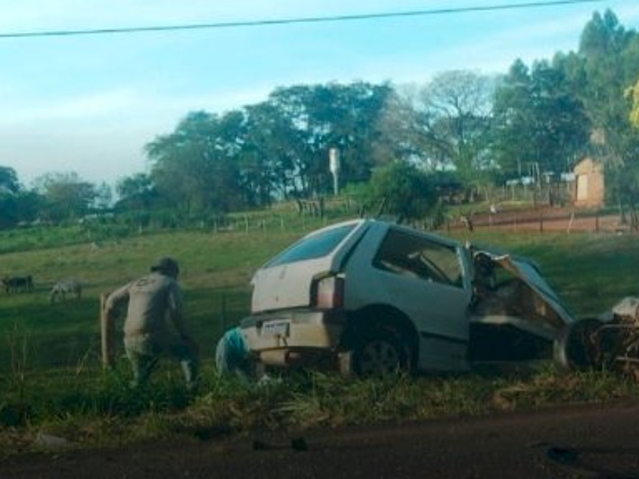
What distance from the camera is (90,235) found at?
3723 cm

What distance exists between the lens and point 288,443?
734cm

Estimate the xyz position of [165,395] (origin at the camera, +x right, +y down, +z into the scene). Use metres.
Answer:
(-1.23, 1.25, 9.12)

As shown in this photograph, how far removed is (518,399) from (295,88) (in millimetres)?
26452

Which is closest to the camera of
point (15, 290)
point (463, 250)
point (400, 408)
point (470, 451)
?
point (470, 451)

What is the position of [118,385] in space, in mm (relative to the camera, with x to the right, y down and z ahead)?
(-1639, 1190, 9292)

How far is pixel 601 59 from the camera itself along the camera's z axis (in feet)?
156

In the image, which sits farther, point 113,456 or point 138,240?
point 138,240

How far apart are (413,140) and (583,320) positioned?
2334 centimetres

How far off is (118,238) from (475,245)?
2659 cm

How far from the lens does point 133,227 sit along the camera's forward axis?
37264mm

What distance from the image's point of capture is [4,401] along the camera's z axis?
29.4 ft

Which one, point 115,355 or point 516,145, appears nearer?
point 115,355

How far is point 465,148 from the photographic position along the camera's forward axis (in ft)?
109

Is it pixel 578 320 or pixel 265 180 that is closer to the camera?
pixel 578 320

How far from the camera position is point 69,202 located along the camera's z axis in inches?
1619

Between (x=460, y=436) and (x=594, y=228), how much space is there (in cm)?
2401

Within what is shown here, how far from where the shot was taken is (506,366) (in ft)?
34.2

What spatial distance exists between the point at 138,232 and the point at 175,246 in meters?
5.23

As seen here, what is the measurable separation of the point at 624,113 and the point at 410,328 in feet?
94.2

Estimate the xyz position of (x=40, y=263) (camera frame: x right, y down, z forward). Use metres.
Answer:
(-8.09, 0.70, 32.98)

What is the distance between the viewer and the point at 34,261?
1309 inches

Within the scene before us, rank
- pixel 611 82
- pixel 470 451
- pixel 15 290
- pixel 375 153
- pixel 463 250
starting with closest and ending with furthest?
1. pixel 470 451
2. pixel 463 250
3. pixel 15 290
4. pixel 375 153
5. pixel 611 82
